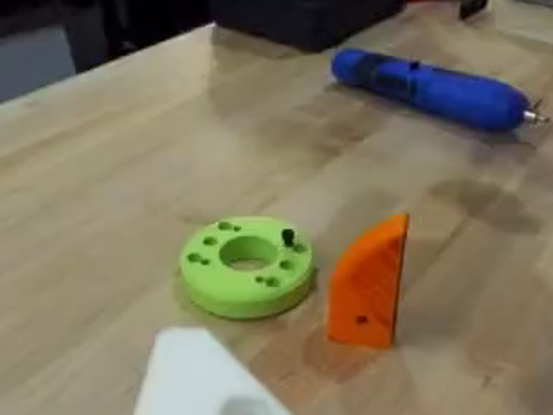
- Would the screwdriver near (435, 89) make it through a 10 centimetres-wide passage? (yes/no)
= Yes
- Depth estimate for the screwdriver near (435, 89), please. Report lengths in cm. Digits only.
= 62.5
